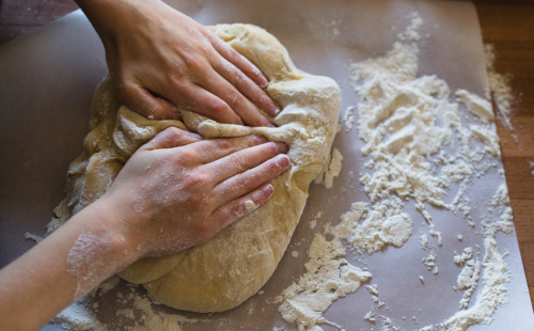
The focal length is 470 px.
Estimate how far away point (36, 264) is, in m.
0.37
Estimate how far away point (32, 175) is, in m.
0.52
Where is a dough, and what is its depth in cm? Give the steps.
Pixel: (246, 236)
Opposite edges: (126, 279), (312, 76)
Size in the image = √((312 − 126)² + (279 − 76)²) = 275 px
Physical size ≈ 27.0 cm
Distance = focal length × physical size ÷ size in the image = 470 × 27.0 ÷ 275 = 46.1 cm
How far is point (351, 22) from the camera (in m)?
0.62
